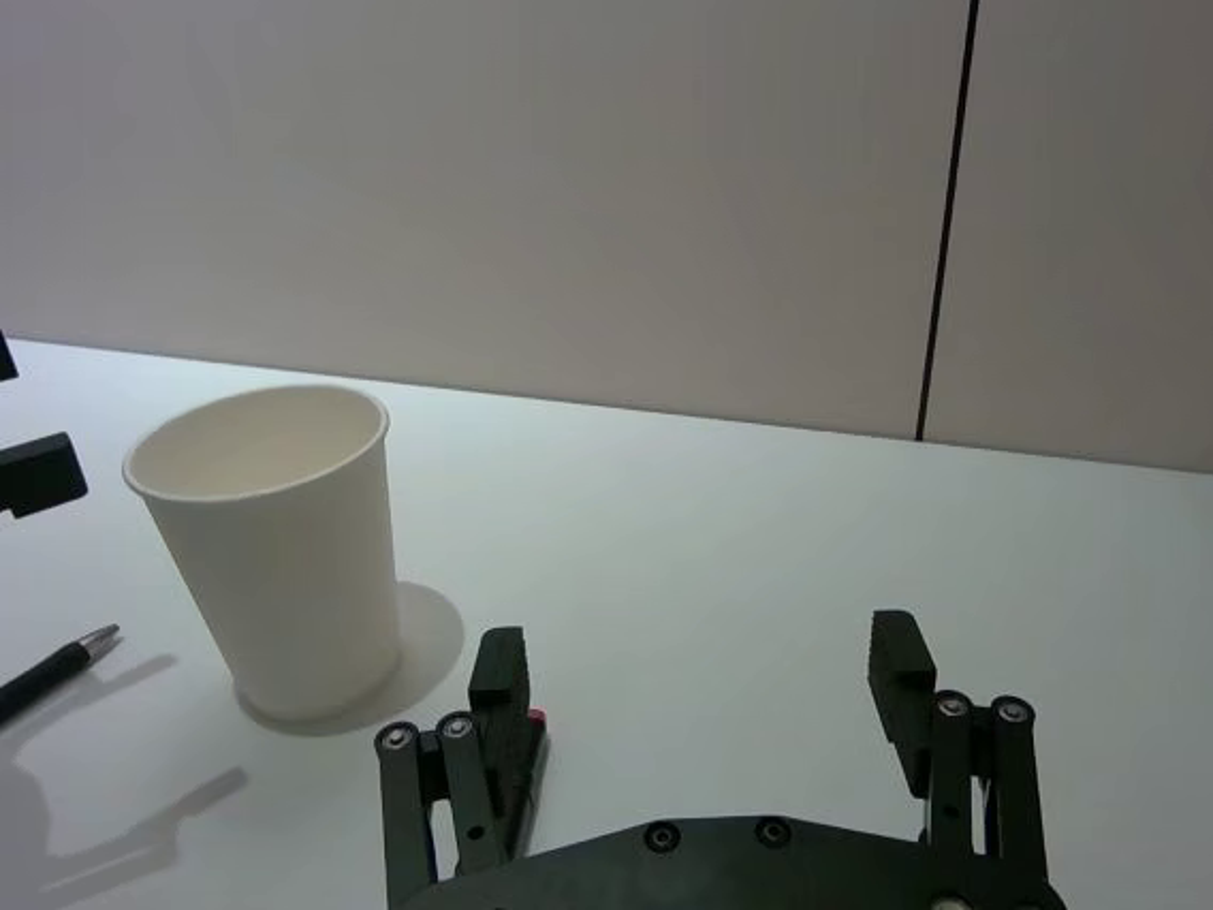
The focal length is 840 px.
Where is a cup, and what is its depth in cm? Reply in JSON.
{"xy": [280, 547], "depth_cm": 27.8}
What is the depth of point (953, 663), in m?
0.365
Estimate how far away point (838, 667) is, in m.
0.363
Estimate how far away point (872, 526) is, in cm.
44.8
